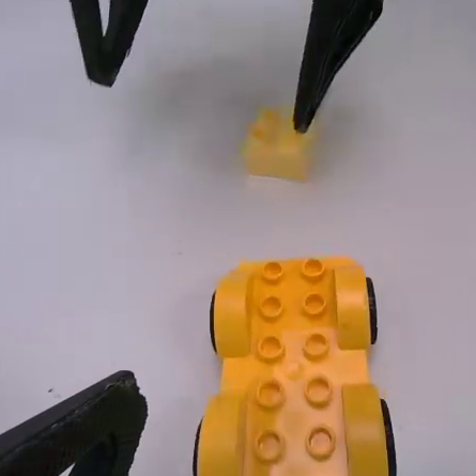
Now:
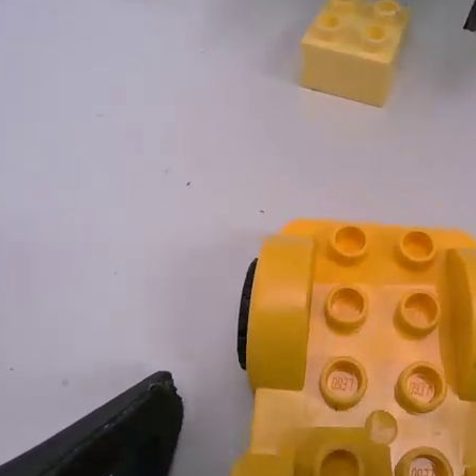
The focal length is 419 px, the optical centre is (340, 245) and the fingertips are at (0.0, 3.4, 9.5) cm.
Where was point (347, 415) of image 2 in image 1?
[273, 365]
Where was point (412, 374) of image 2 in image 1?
[310, 339]
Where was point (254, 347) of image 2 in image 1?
[218, 337]
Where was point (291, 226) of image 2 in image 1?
[239, 266]
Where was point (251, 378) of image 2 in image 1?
[220, 354]
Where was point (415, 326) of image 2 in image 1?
[311, 313]
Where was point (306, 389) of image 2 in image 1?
[250, 355]
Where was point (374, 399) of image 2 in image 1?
[289, 355]
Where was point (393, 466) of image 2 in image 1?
[300, 388]
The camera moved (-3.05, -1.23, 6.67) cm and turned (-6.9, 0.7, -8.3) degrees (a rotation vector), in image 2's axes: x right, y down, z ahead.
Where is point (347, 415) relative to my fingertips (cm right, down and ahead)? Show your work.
Same point in image 1: (273, 365)
Lens distortion: small
Without the rotation = (273, 365) rotated by (6.9, -0.7, 8.3) degrees = (257, 301)
Shift in y = 301 - 415 = -114 px
Pixels from centre = 301 - 245 = 56 px
Depth = (focal length * move down - pixels from centre * move ahead) / shift = (419 * (-1.23) - 56 * 6.67) / (-114) = (-515.37 - 373.52) / (-114) = -888.89 / (-114) = 7.8 cm
Right of the camera = (x - centre x) * depth / focal length = (347 - 340) * 7.8 / 419 = 0.1 cm
Down from the camera = (y - centre y) * depth / focal length = (415 - 245) * 7.8 / 419 = 3.2 cm
From the fingertips = (right, down, depth) - fingertips = (0.1, 3.2, 7.8) - (0.0, 3.4, 9.5) = (0.1, -0.2, -1.7) cm
If I closed now, would that point be between the fingertips? yes
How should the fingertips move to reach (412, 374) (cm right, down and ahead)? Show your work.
Same point in image 1: (310, 339)
Lens distortion: small
Without the rotation = (310, 339) rotated by (6.9, -0.7, 8.3) degrees = (296, 282)
Shift in x = 296 - 412 = -116 px
Pixels from centre = 296 - 340 = -44 px
Depth = (focal length * move right - pixels from centre * move ahead) / shift = (419 * (-3.05) - (-44) * 6.67) / (-116) = (-1277.95 - (-293.48)) / (-116) = -984.47 / (-116) = 8.5 cm
Right of the camera = (x - centre x) * depth / focal length = (412 - 340) * 8.5 / 419 = 1.5 cm
Down from the camera = (y - centre y) * depth / focal length = (374 - 245) * 8.5 / 419 = 2.6 cm
From the fingertips = (right, down, depth) - fingertips = (1.5, 2.6, 8.5) - (0.0, 3.4, 9.5) = (1.5, -0.8, -1.0) cm
If I closed now, would that point be between the fingertips? maybe
